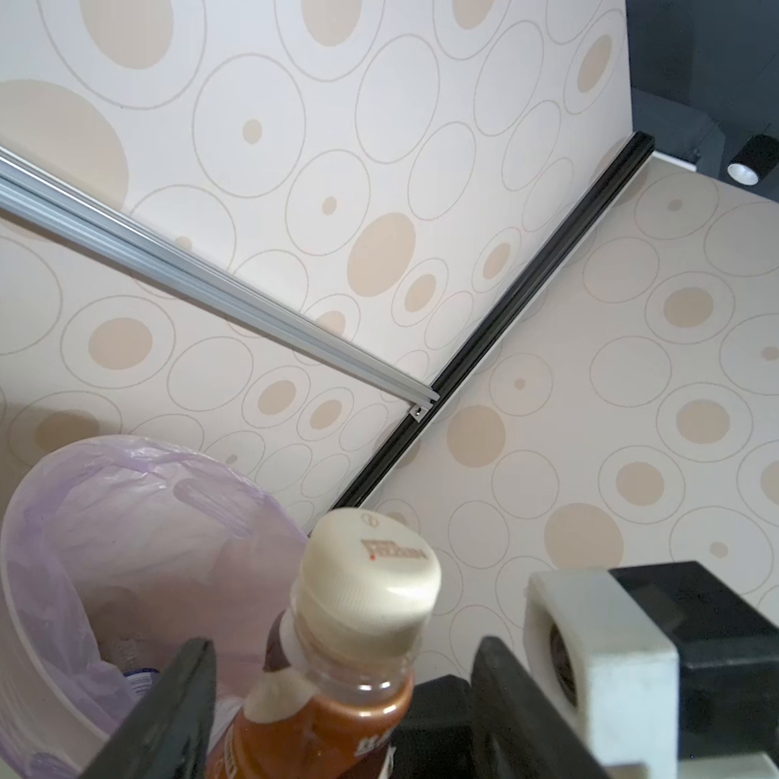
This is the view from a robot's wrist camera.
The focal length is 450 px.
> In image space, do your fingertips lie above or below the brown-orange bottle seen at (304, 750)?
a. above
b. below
a.
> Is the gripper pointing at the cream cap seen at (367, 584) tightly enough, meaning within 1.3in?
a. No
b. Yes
b.
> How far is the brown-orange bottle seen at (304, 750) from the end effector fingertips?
2.0cm.
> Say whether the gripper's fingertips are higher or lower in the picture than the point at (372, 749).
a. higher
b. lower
a.
